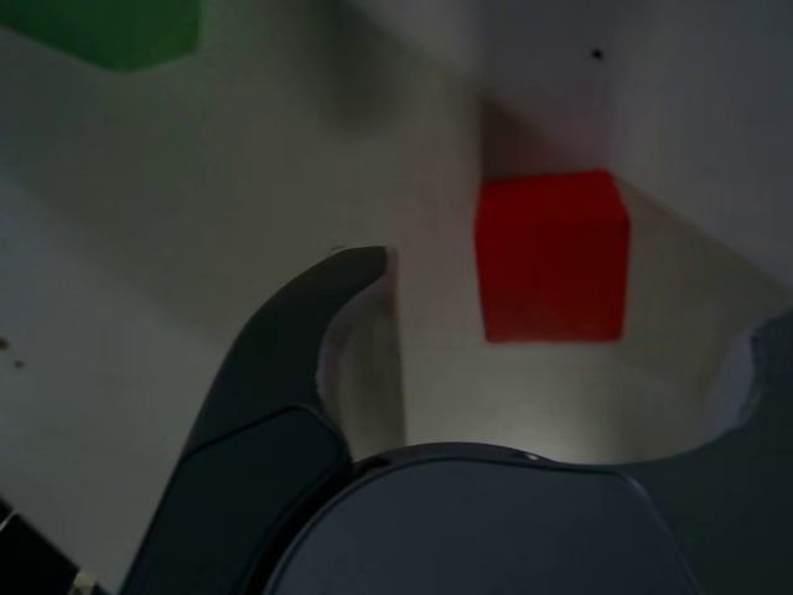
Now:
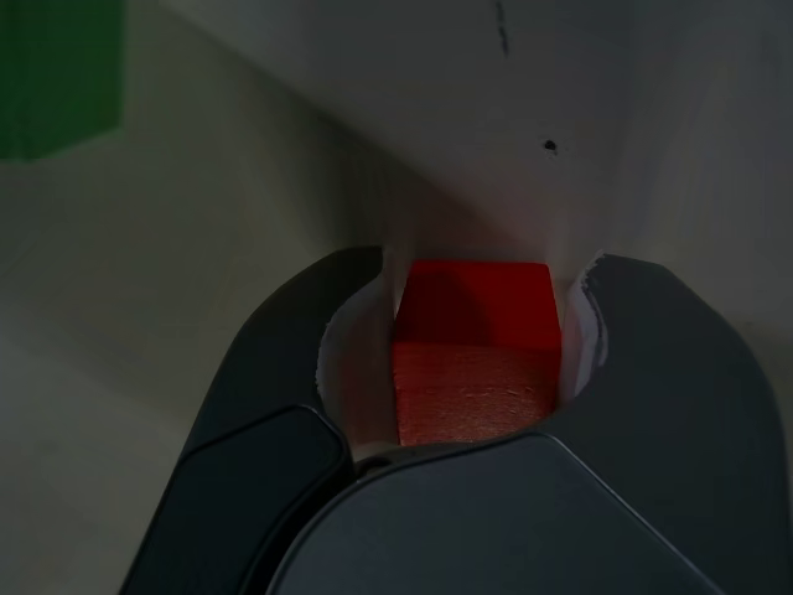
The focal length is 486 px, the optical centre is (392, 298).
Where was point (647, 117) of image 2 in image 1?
[689, 19]
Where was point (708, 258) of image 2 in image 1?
[744, 161]
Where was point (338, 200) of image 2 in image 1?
[393, 117]
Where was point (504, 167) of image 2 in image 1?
[551, 78]
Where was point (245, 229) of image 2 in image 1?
[304, 152]
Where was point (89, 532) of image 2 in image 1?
[141, 470]
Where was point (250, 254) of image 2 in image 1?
[308, 177]
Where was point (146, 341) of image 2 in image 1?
[205, 270]
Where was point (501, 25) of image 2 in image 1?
out of view
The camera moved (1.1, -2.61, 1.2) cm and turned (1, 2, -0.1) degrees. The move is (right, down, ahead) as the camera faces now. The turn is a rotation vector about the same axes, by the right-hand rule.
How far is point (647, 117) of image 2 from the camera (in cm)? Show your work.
Match in image 1: (689, 19)
Lens distortion: small
With the camera's turn undone = (689, 19) rotated by (-1, -2, 0.1) degrees = (664, 36)
Disparity in y = 36 - 117 = -81 px
Pixels from centre = 36 - 298 = -262 px
Depth = (focal length * move down - pixels from centre * move ahead) / disparity = (486 * (-2.61) - (-262) * 1.2) / (-81) = (-1268.46 - (-314.4)) / (-81) = -954.06 / (-81) = 11.8 cm
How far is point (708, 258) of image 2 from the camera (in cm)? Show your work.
Match in image 1: (744, 161)
Lens distortion: small
With the camera's turn undone = (744, 161) rotated by (-1, -2, 0.1) degrees = (717, 174)
Disparity in y = 174 - 258 = -84 px
Pixels from centre = 174 - 298 = -124 px
Depth = (focal length * move down - pixels from centre * move ahead) / disparity = (486 * (-2.61) - (-124) * 1.2) / (-84) = (-1268.46 - (-148.8)) / (-84) = -1119.66 / (-84) = 13.3 cm
